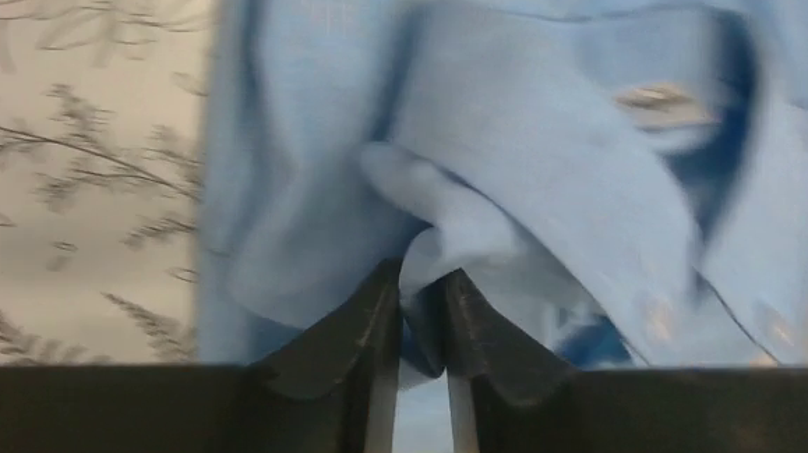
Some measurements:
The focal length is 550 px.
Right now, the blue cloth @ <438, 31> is 7.6 centimeters from the gripper tips.
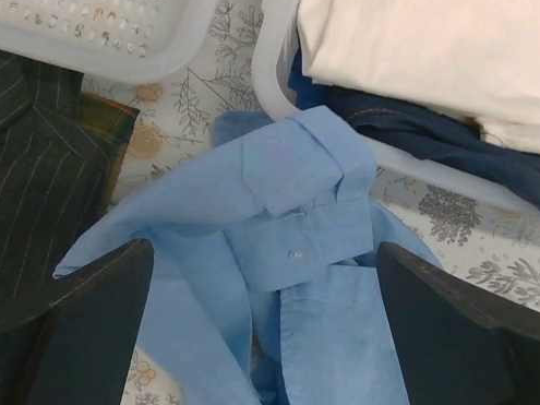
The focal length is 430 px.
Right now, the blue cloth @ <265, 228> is 13.4 centimeters from the gripper tips.
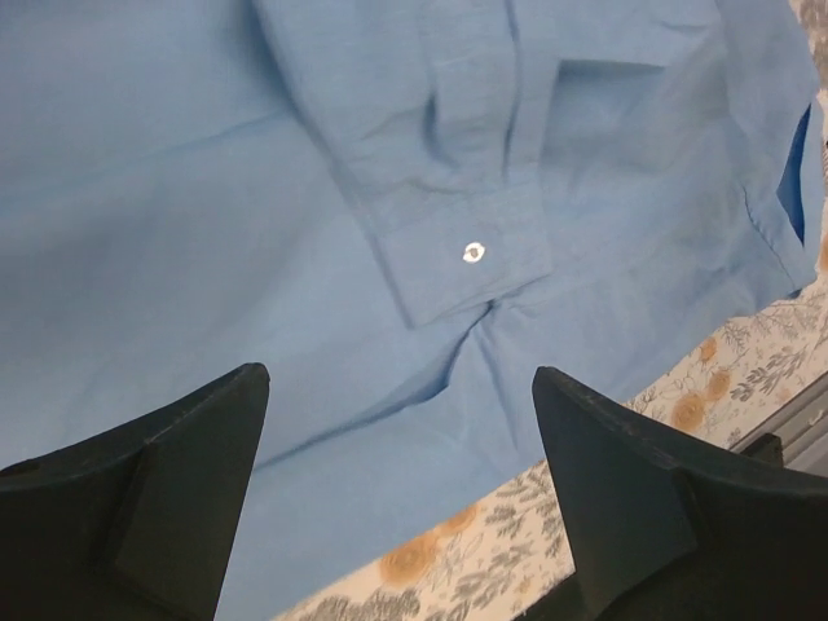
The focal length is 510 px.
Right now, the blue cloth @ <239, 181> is 14.2 centimeters from the gripper tips.
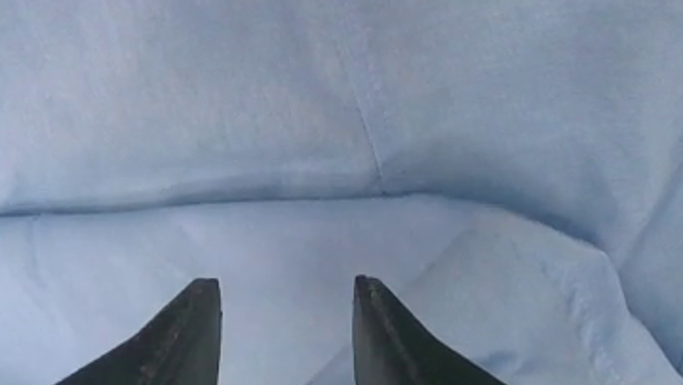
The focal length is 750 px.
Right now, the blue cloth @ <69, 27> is 12.2 centimeters from the gripper tips.
